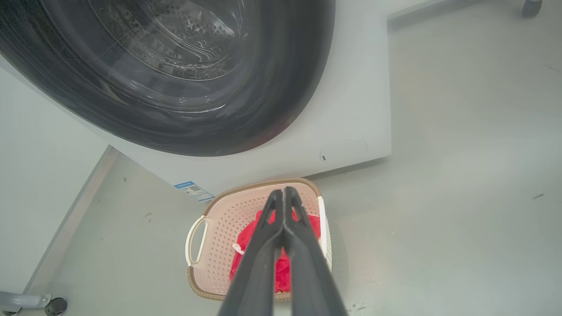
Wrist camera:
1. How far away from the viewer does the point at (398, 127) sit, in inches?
21.6 inches.
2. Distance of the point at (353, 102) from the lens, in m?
0.370 meters.
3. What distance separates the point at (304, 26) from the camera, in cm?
25.9 centimeters.
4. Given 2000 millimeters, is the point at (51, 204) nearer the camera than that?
Yep.
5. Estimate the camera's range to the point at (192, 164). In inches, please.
19.0 inches.
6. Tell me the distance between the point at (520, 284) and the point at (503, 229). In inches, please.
3.4 inches.
